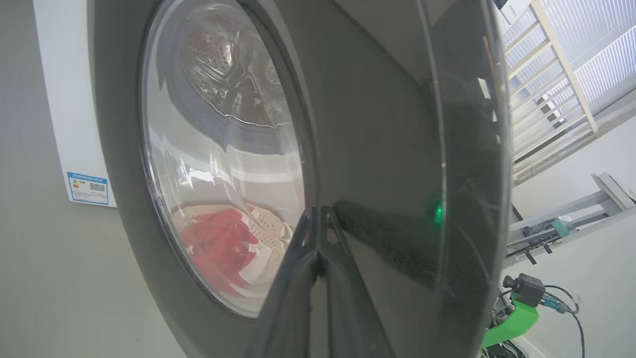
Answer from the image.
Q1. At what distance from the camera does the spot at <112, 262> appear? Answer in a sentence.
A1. Seen from the camera, the spot at <112, 262> lies at a depth of 55.5 centimeters.

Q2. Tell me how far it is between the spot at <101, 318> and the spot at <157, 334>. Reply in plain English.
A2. Straight-line distance, the spot at <101, 318> to the spot at <157, 334>: 11.8 centimeters.

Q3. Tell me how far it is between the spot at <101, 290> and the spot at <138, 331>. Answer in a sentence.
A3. distance from the spot at <101, 290> to the spot at <138, 331> is roughly 12.3 centimeters

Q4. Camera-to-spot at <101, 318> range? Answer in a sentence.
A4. The camera is separated from the spot at <101, 318> by 48.1 centimeters.

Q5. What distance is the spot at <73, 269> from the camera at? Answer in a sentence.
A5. From the viewpoint of this photo, the spot at <73, 269> is 50.5 centimeters away.

